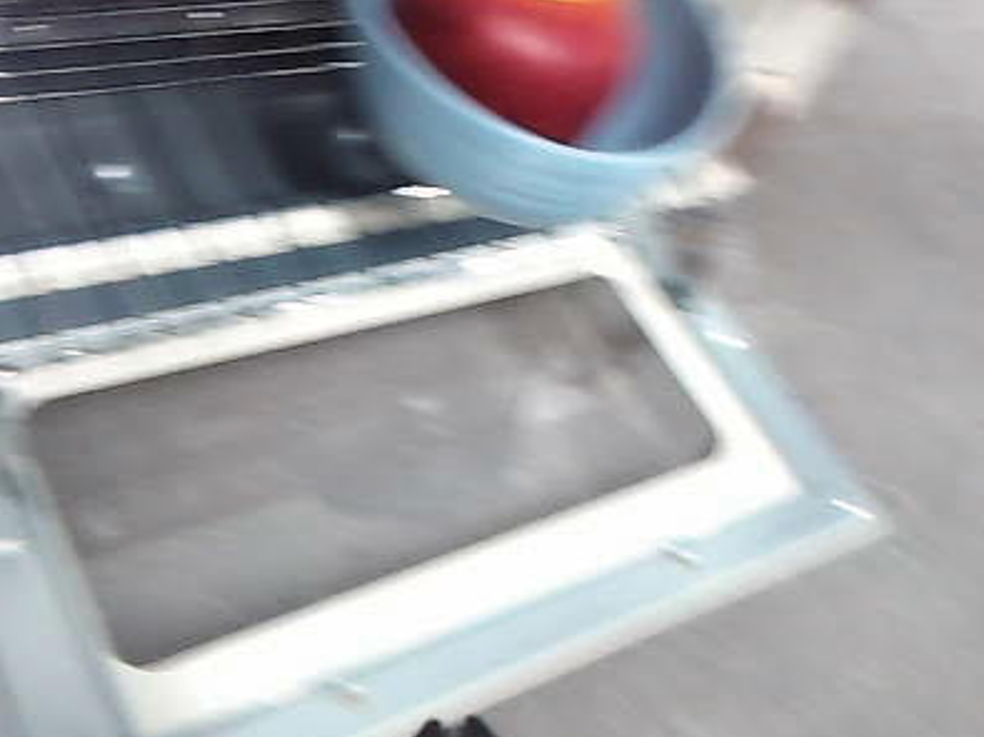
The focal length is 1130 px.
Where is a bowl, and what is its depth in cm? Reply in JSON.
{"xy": [488, 153], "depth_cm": 33.1}
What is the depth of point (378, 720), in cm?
30.2
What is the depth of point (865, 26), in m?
0.68
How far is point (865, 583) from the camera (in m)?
0.44
